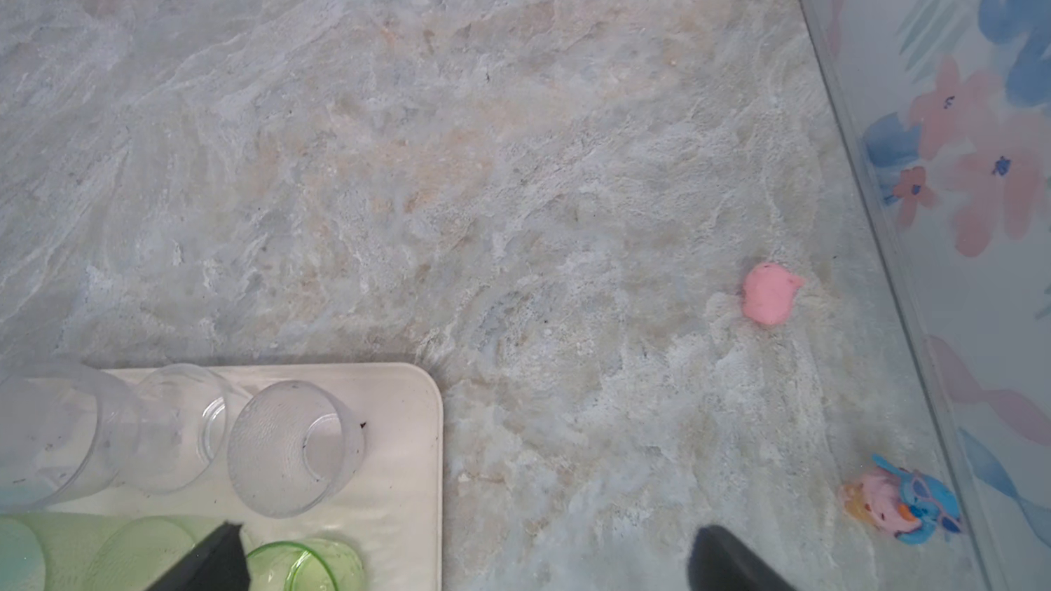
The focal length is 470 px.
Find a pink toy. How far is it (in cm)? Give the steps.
Pixel: (769, 284)
Endpoints: (756, 321), (781, 266)
Span in the image = √((781 − 756)² + (321 − 266)²) = 60 px
Real span ≈ 4.3 cm
Depth = focal length × real span / span in the image = 470 × 4.3 / 60 = 33.7 cm
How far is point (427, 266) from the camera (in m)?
0.41
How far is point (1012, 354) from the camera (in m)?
0.33
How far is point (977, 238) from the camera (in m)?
0.35
